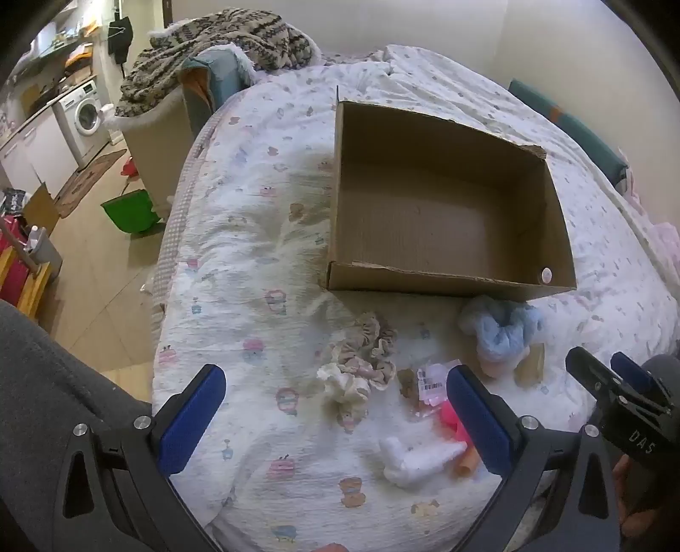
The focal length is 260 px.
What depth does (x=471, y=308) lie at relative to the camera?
0.252 meters

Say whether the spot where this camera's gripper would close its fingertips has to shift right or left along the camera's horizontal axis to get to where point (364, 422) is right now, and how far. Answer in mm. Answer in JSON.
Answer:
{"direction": "right", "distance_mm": 24}

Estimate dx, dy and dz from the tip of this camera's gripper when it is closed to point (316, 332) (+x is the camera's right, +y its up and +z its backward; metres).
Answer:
(-0.018, -0.006, -0.110)

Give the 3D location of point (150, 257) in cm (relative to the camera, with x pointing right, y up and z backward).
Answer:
(-76.4, 12.8, -87.2)

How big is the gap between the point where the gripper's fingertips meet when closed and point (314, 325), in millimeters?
113

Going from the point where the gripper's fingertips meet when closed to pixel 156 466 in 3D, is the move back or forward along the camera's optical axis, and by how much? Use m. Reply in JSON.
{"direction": "back", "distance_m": 0.086}

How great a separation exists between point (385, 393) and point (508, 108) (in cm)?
131.3

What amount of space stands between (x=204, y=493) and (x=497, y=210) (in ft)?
1.594

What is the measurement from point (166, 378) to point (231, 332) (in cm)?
8.1

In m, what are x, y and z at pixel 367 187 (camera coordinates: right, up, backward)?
(0.040, 0.131, -0.317)

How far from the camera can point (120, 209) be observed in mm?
759

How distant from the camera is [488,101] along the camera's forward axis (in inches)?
32.33

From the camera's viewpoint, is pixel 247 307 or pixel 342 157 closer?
pixel 247 307

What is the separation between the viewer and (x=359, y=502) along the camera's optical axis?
0.511 feet

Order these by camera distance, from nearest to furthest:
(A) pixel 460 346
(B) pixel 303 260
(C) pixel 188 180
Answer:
(A) pixel 460 346 < (B) pixel 303 260 < (C) pixel 188 180

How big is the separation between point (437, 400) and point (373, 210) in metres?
0.226

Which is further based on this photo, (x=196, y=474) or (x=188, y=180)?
(x=188, y=180)

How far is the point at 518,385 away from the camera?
223mm

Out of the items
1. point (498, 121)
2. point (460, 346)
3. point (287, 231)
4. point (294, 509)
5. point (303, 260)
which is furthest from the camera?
point (498, 121)

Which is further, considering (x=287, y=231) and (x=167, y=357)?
(x=287, y=231)

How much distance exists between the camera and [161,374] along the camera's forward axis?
7.74 inches

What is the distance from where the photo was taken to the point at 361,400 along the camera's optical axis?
18.0 centimetres

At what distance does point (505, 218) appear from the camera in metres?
0.327

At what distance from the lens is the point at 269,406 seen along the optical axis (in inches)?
8.28

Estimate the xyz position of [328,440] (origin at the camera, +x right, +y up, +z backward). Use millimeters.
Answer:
(-7, -125, -189)

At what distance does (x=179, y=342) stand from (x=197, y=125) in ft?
1.566

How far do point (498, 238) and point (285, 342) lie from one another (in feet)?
1.030
